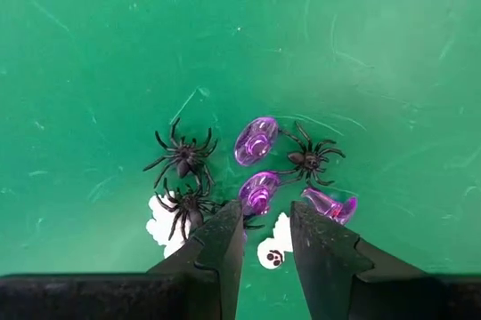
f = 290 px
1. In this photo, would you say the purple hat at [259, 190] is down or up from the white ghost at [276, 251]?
Up
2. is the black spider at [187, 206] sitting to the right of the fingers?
No
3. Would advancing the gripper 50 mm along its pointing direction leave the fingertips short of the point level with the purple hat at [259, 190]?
No
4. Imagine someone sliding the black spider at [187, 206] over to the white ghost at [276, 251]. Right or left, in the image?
Right
